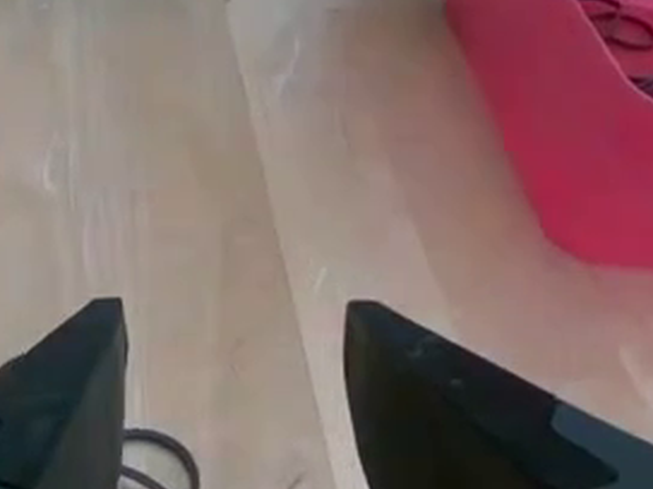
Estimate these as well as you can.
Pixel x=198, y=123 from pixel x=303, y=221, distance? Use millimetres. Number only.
60
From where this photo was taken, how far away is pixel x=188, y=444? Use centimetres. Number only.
20.2
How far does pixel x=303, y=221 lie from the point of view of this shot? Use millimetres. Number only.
265
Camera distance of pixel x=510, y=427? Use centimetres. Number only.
7.7
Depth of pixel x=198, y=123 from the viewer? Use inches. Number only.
11.3
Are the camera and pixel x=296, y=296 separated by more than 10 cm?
Yes
